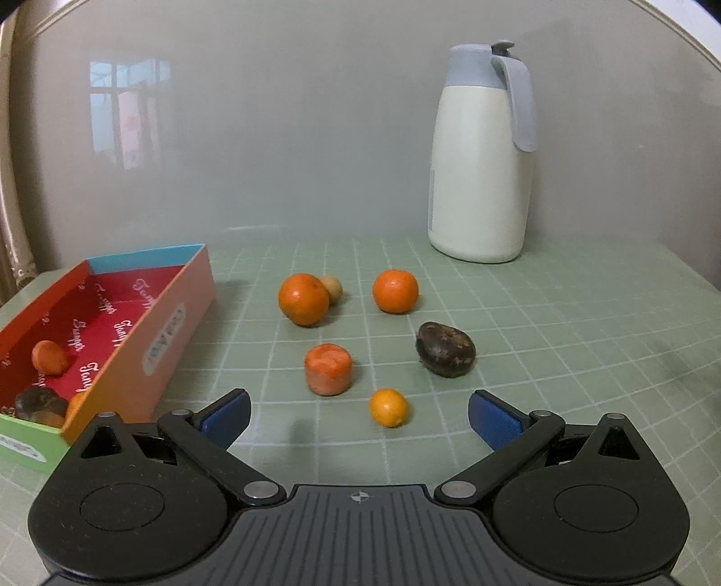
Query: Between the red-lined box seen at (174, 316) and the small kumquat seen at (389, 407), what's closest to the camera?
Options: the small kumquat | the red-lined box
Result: the small kumquat
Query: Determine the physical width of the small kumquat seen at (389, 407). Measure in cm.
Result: 2.3 centimetres
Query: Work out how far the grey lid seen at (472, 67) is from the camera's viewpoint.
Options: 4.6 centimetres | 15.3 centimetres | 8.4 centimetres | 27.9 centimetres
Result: 27.9 centimetres
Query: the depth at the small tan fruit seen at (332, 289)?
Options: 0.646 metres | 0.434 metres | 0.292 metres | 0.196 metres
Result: 0.292 metres
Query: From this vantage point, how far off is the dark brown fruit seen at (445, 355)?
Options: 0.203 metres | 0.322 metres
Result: 0.203 metres
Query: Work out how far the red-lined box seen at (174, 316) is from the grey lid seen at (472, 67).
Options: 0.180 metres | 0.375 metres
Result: 0.375 metres
